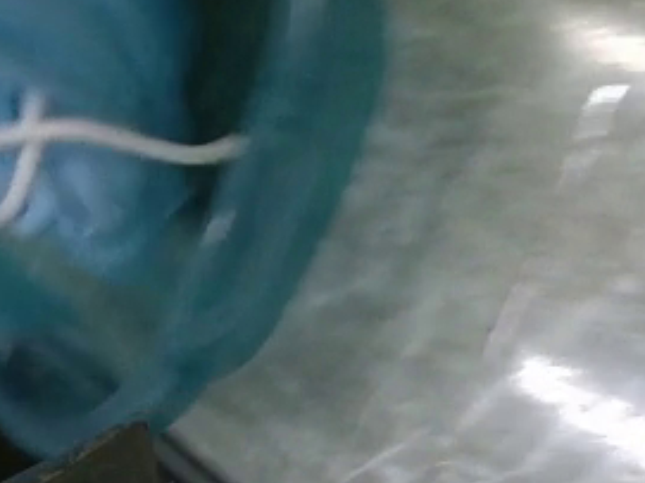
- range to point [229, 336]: 32.4 centimetres.
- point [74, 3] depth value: 34.8 centimetres.
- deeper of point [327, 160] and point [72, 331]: Point [72, 331].
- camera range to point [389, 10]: 37.9 centimetres.
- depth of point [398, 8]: 37.5 centimetres.
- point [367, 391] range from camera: 36.8 centimetres.
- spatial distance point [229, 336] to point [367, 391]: 7.1 centimetres.
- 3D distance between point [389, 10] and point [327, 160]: 9.7 centimetres.
